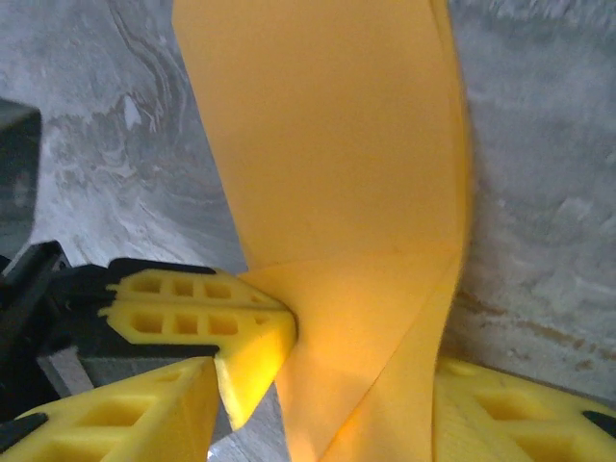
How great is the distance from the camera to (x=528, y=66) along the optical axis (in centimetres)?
7.3

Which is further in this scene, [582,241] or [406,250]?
[406,250]

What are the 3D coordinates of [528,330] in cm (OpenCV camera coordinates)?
(5.0, 2.3, 8.5)

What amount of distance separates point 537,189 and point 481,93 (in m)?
0.023

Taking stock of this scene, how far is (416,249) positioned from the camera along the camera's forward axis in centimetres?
10.0

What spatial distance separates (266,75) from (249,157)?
0.030 m

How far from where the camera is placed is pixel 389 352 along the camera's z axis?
111 mm

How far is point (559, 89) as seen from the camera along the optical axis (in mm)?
71

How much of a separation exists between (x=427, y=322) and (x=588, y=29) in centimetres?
7.1

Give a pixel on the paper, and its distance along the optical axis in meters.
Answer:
(338, 172), 0.113 meters

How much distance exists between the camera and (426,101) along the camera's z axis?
89 millimetres

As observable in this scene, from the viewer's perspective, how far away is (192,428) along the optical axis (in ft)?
0.248

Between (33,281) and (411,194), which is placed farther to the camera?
(33,281)

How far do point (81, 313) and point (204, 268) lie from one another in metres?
0.047

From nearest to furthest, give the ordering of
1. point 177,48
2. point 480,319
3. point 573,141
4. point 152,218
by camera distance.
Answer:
1. point 573,141
2. point 480,319
3. point 177,48
4. point 152,218

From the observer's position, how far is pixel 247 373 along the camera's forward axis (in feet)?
0.395

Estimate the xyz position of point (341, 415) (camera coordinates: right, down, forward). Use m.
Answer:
(0.011, 0.065, 0.132)

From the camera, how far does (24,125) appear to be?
9.6cm
